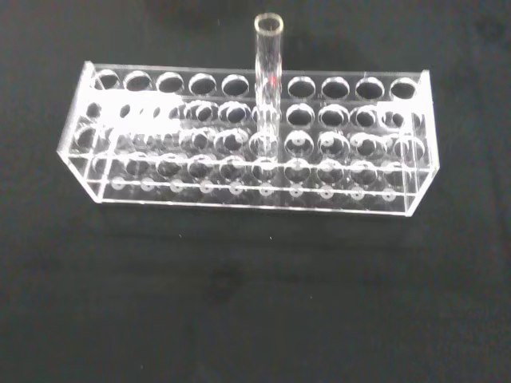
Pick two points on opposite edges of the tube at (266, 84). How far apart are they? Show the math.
True size ≈ 1.6 cm
Endpoints: (255, 84), (281, 84)
Apparent size = 281 - 255 = 26 px
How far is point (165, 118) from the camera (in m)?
0.367
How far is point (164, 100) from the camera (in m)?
0.358
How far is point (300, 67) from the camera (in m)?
0.446
